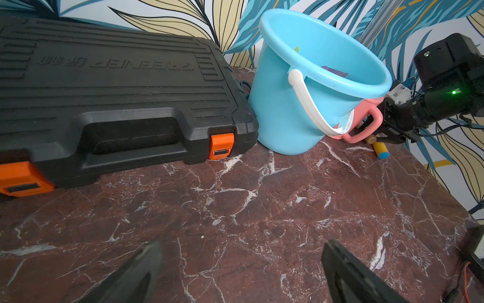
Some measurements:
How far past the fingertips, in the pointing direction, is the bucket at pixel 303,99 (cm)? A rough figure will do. 15cm
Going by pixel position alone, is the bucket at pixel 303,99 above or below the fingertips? above
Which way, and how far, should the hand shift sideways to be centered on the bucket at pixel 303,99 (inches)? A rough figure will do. right by 3in
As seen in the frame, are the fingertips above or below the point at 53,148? below
